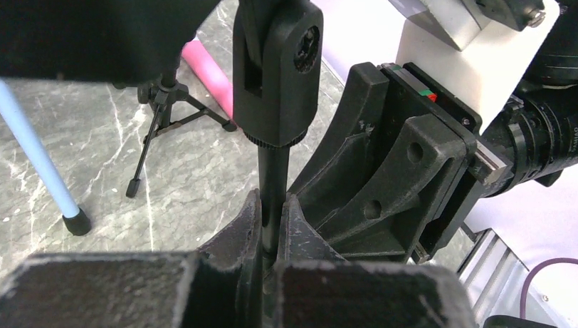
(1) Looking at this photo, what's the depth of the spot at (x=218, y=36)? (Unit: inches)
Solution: 21 in
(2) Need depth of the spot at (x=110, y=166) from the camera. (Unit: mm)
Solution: 356 mm
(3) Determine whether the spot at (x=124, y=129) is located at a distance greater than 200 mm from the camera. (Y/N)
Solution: Y
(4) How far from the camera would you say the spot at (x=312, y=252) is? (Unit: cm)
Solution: 8 cm
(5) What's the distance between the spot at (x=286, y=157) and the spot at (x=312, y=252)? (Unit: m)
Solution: 0.04 m
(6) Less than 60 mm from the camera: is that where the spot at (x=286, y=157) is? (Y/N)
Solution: N
